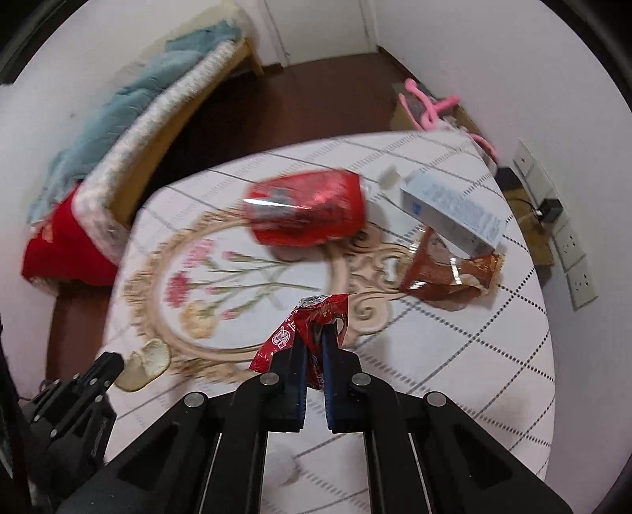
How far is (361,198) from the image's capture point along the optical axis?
18.8cm

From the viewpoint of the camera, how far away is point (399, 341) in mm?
182

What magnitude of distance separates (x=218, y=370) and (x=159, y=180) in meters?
1.432

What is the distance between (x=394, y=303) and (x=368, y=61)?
2.185 metres

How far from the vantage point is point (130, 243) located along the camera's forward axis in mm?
335

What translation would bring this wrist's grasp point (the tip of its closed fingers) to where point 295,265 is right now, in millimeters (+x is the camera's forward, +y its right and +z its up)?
(105, -19, 38)

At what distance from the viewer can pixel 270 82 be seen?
1575 millimetres

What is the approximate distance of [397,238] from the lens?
22.2 cm

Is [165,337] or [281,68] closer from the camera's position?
[165,337]

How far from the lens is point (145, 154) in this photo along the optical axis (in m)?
0.642

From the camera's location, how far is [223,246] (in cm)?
27.0

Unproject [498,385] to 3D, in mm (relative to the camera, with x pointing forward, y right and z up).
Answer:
(141, 153, -98)

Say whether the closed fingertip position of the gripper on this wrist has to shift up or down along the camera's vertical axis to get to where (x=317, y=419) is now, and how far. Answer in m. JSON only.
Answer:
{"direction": "down", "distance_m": 0.085}

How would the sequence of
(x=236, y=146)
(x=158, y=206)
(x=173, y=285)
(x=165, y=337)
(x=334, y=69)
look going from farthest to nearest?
(x=334, y=69) > (x=236, y=146) > (x=158, y=206) > (x=173, y=285) > (x=165, y=337)

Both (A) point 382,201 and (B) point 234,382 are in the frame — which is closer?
(B) point 234,382

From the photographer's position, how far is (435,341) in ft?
0.570

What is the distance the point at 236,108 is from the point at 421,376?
189.6 centimetres

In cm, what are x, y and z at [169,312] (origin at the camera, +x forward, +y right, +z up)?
(24.9, -17.0, -5.3)

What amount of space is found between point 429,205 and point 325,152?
17.1 centimetres

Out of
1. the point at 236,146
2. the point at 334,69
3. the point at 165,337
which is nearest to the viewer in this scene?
the point at 165,337

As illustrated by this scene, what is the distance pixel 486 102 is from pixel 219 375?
3.180 ft

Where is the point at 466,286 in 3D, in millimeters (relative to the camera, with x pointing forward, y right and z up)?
(165, 120, -15)

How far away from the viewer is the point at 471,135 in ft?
1.814

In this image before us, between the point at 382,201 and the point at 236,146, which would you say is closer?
the point at 382,201

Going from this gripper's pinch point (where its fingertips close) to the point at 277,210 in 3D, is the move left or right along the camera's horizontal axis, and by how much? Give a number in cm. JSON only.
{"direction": "left", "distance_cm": 3.1}

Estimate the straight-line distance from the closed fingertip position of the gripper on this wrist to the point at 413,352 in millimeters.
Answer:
96

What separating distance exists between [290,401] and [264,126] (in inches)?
55.72
